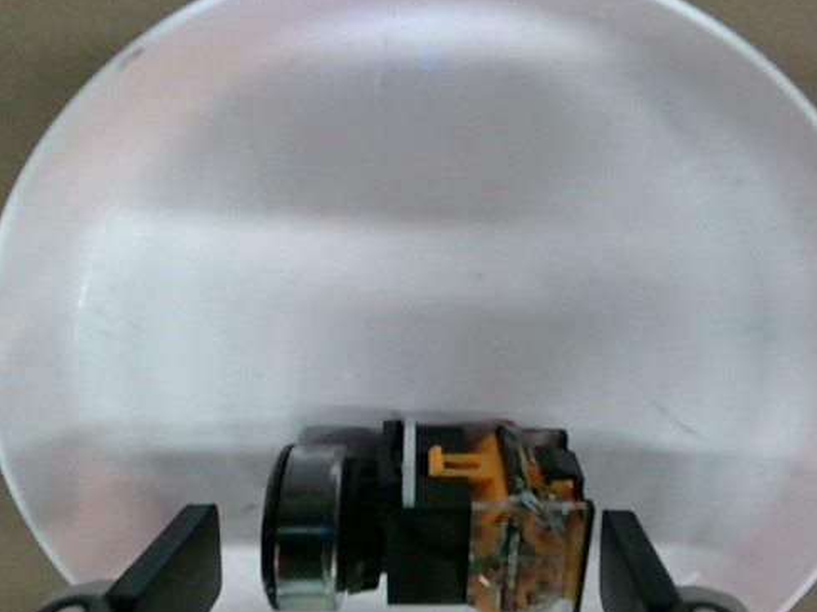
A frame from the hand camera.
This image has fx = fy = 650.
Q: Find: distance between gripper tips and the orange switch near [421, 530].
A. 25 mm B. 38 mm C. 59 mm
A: B.
